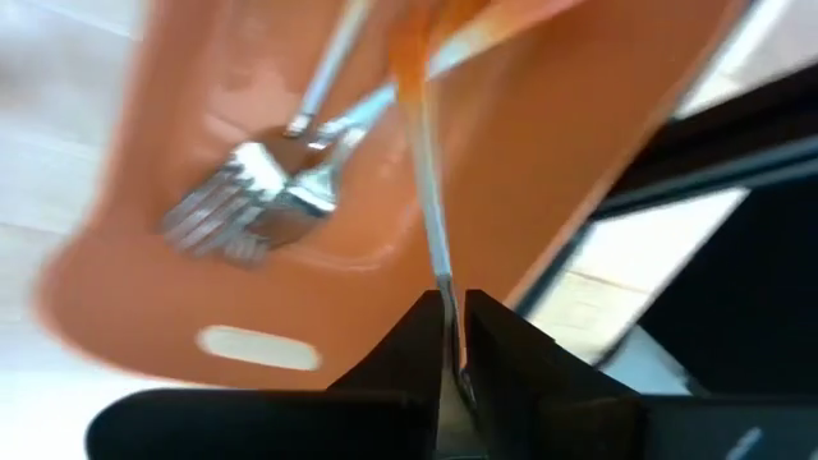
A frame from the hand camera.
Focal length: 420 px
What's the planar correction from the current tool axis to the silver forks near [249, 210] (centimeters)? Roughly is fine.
8 cm to the left, 0 cm up
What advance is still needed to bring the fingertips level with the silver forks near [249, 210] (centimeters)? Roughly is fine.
8 cm
